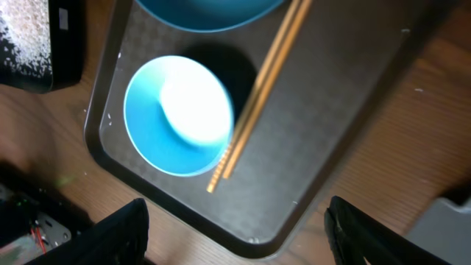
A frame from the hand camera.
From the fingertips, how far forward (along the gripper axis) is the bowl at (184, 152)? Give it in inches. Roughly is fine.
7 in from the fingertips.
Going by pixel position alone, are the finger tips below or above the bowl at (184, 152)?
In the picture, the finger tips are below the bowl at (184, 152).
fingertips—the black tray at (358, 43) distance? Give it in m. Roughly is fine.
Close to 0.20 m.
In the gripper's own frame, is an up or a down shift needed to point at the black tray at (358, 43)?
It's up.
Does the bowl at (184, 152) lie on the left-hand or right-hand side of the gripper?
Left, that's it.
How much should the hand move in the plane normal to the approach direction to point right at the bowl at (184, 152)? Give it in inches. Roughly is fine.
Shift 2 in left and 3 in down.
